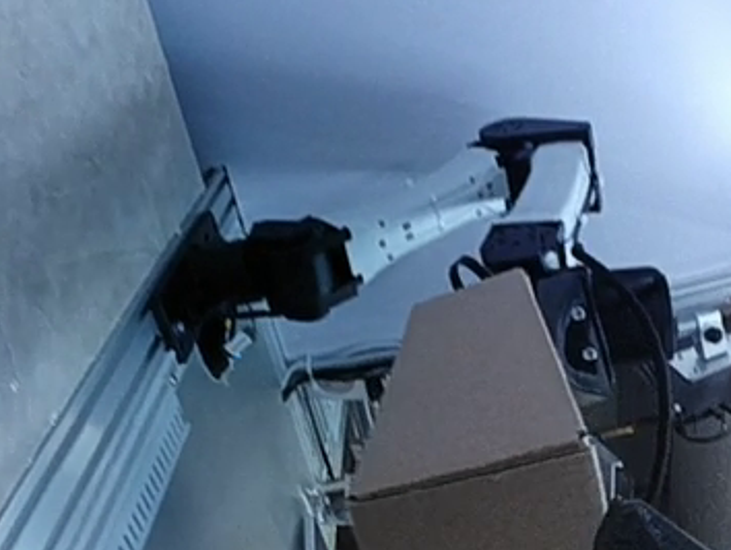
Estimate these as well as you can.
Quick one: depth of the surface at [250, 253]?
approx. 65.3 centimetres
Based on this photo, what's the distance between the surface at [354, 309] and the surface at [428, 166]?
approx. 21.4 centimetres
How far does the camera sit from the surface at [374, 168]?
approx. 84.6 centimetres
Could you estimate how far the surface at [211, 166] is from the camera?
approx. 84.6 centimetres
